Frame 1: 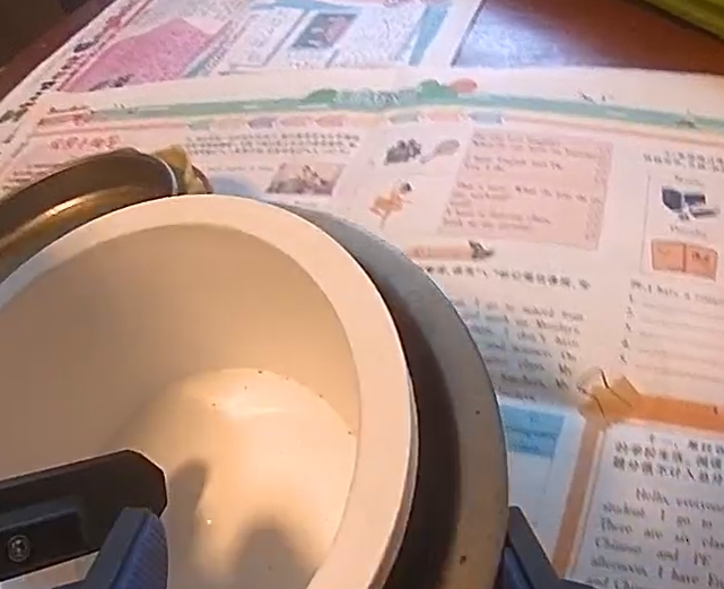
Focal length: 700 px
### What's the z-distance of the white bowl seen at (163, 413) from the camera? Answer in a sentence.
The camera is separated from the white bowl seen at (163, 413) by 16.0cm.

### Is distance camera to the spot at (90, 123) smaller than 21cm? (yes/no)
no

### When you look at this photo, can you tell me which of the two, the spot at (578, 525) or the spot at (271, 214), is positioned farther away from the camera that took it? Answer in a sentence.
Between the spot at (578, 525) and the spot at (271, 214), the one lying at greater depth is the spot at (578, 525).

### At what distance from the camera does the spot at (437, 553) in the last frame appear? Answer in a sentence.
The estimated depth of the spot at (437, 553) in the last frame from the camera is 9.6cm.

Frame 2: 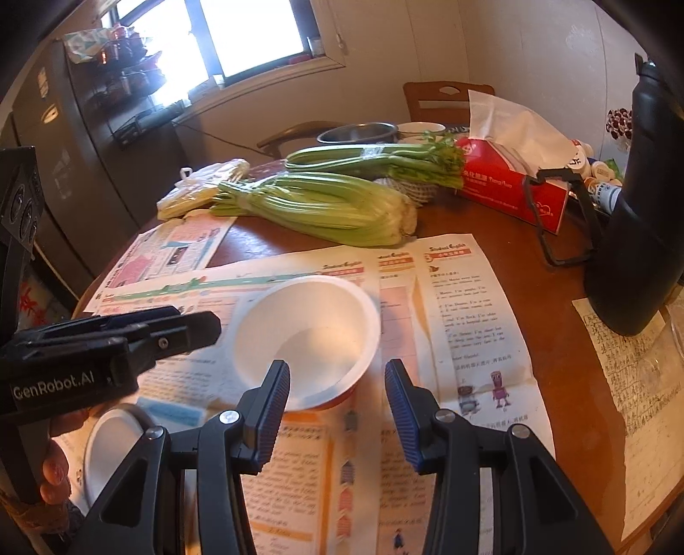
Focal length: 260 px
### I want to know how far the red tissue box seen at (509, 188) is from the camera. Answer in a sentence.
The depth at the red tissue box seen at (509, 188) is 25.6cm.

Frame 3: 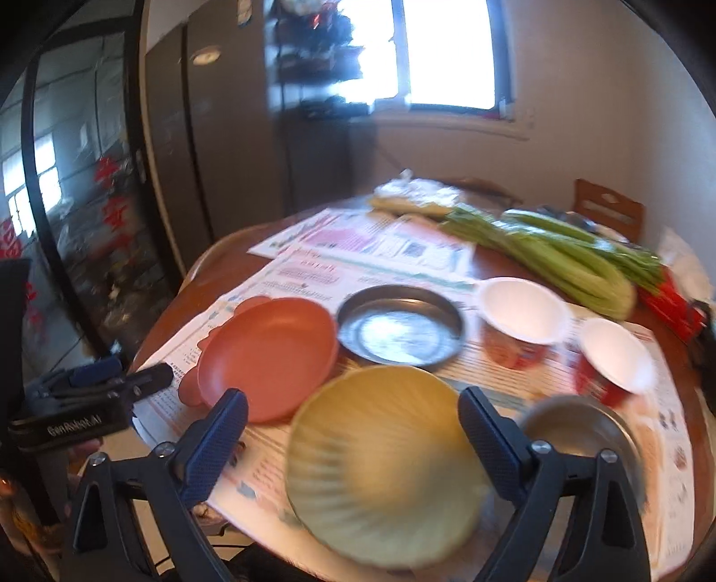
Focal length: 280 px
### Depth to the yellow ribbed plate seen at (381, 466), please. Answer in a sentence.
The range from the camera to the yellow ribbed plate seen at (381, 466) is 17.4cm.

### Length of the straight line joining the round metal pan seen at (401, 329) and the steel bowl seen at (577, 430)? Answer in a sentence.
The segment joining the round metal pan seen at (401, 329) and the steel bowl seen at (577, 430) has a length of 20.7cm.

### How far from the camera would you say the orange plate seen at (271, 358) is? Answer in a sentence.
Looking through the camera, the orange plate seen at (271, 358) is about 25.9cm away.

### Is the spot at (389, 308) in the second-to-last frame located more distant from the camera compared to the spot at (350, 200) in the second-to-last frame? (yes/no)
no

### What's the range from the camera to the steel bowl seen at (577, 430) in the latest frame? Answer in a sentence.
Along the camera's viewing axis, the steel bowl seen at (577, 430) in the latest frame is 14.9cm out.

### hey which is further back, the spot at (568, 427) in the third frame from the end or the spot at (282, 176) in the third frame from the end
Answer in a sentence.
In terms of distance to the camera, between the spot at (568, 427) in the third frame from the end and the spot at (282, 176) in the third frame from the end the larger belongs to the spot at (282, 176) in the third frame from the end.

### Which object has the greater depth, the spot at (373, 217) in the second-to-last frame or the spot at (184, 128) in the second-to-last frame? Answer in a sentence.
Depth comparison of the spot at (373, 217) in the second-to-last frame and the spot at (184, 128) in the second-to-last frame: the farther is the spot at (184, 128) in the second-to-last frame.

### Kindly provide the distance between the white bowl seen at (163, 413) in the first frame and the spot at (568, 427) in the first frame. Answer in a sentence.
The white bowl seen at (163, 413) in the first frame and the spot at (568, 427) in the first frame sit about 11.6cm from each other.

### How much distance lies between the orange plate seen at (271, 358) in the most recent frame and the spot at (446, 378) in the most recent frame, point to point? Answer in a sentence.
The 3D distance between the orange plate seen at (271, 358) in the most recent frame and the spot at (446, 378) in the most recent frame comes to 16.8cm.

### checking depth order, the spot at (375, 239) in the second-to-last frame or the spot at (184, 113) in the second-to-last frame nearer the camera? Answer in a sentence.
Weighing the spot at (375, 239) in the second-to-last frame against the spot at (184, 113) in the second-to-last frame for camera distance, the nearer is the spot at (375, 239) in the second-to-last frame.

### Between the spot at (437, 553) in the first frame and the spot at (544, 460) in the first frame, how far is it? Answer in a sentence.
As the crow flies, the spot at (544, 460) in the first frame to the spot at (437, 553) in the first frame is 10.5cm.

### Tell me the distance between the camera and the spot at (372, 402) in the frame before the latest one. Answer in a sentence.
The camera is separated from the spot at (372, 402) in the frame before the latest one by 17.8cm.

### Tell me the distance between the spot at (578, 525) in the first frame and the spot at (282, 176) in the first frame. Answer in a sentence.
As the crow flies, the spot at (578, 525) in the first frame to the spot at (282, 176) in the first frame is 21.0cm.

